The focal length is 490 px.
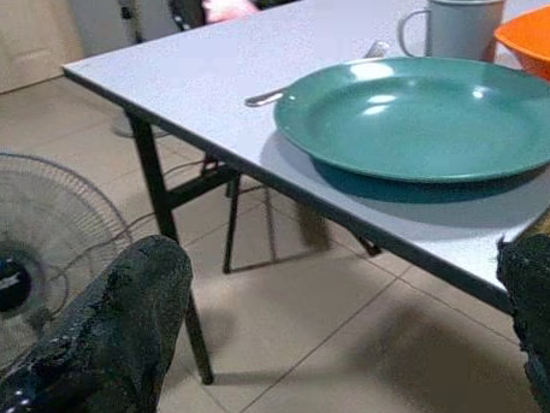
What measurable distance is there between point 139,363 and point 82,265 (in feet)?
2.969

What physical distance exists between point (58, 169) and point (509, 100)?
76.6 centimetres

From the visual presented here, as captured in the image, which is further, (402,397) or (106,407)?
(402,397)

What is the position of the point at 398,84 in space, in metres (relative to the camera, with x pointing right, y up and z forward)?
(0.118, 0.115, 0.453)

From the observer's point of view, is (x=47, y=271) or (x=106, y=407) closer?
(x=106, y=407)

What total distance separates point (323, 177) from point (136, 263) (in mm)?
302

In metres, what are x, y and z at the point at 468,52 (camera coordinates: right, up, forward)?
(0.189, 0.150, 0.460)

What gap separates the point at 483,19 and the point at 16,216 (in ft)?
2.671

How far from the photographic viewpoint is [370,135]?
16.24 inches

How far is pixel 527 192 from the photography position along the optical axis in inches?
13.11

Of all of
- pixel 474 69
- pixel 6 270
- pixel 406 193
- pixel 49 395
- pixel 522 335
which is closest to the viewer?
pixel 49 395

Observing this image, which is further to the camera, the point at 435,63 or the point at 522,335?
the point at 435,63

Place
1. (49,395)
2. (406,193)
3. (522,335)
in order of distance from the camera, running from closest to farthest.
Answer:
(49,395), (522,335), (406,193)

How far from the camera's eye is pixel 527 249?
0.282 feet

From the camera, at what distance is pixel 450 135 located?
1.328ft

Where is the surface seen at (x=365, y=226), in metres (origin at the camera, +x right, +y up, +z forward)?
(0.061, -0.014, 0.326)

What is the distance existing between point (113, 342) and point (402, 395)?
0.960 meters

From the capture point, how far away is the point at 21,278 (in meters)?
0.849

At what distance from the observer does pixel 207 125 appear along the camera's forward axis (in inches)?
18.93

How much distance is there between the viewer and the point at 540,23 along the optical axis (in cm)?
46.8

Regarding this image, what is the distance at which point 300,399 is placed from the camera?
952 millimetres

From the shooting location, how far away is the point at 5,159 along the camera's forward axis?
87.3cm
